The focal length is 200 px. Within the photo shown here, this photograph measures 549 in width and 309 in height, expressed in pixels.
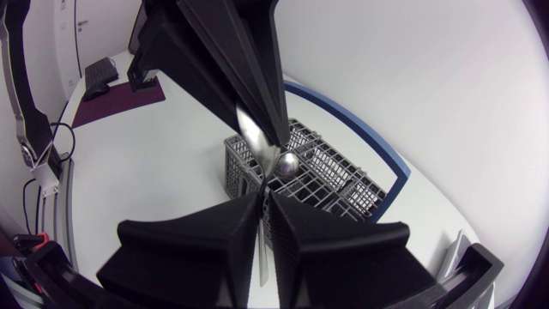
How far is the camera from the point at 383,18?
17.95 inches

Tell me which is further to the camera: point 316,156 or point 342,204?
point 316,156

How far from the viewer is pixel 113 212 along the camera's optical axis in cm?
25.5

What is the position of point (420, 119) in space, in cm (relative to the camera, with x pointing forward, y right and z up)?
(48.1, 49.5, 8.0)

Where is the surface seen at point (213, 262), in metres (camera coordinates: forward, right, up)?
(0.043, -0.014, -0.031)

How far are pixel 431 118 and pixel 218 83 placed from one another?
65.4cm

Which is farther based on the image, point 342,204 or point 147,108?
point 147,108

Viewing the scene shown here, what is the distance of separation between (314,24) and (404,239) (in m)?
0.84

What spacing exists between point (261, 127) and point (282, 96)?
0.02 m

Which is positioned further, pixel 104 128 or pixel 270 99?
pixel 104 128

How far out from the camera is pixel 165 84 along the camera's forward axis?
643 mm

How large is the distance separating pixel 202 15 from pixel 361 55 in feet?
2.26

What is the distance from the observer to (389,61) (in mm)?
506

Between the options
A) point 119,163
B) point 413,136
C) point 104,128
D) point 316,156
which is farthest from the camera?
point 413,136

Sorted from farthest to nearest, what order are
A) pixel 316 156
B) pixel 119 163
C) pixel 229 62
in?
pixel 119 163, pixel 316 156, pixel 229 62

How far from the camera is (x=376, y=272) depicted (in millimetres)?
37

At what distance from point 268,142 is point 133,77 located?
11.1cm

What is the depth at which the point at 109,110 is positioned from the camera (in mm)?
468

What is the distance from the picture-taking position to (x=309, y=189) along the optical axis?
234mm

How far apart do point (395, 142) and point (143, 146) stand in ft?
2.51

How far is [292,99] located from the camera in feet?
2.31

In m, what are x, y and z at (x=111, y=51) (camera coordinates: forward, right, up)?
(1.073, -1.257, 0.760)

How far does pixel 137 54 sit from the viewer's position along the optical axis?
10.0cm
